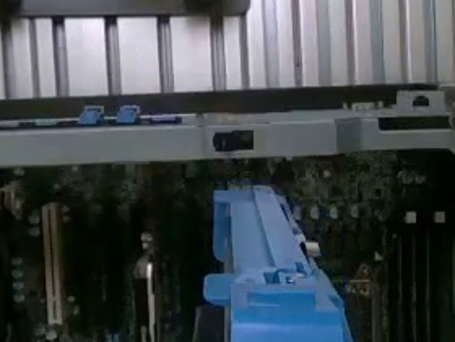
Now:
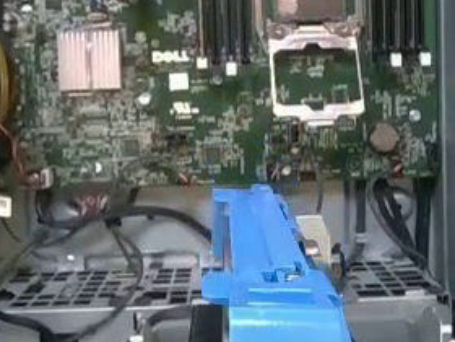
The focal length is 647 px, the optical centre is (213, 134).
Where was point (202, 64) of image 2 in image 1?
out of view
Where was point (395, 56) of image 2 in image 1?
out of view
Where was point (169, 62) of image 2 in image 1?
out of view
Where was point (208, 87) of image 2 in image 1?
out of view
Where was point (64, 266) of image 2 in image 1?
out of view
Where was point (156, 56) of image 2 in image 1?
out of view
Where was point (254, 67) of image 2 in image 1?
out of view
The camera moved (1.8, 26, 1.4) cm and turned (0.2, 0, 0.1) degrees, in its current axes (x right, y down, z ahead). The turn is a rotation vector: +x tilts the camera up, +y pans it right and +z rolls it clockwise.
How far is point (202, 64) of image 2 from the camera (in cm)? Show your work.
Match in image 1: out of view, so can't triangulate
Depth ≈ 44.6 cm
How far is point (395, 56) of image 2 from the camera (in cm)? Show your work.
Match in image 1: out of view, so can't triangulate
Depth ≈ 45.3 cm
